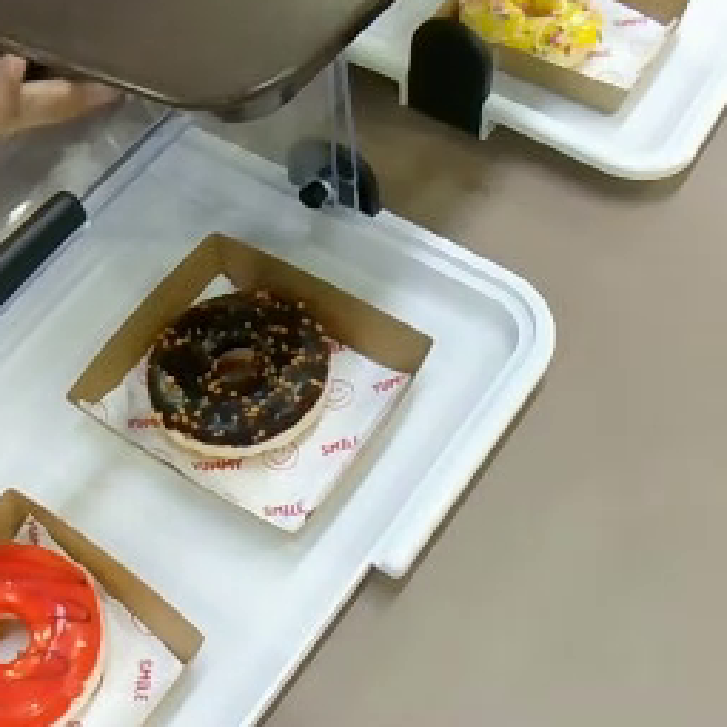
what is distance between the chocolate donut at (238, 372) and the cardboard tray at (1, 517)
0.139 meters
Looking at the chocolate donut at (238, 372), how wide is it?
0.090 meters
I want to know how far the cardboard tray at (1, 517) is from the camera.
0.484 meters
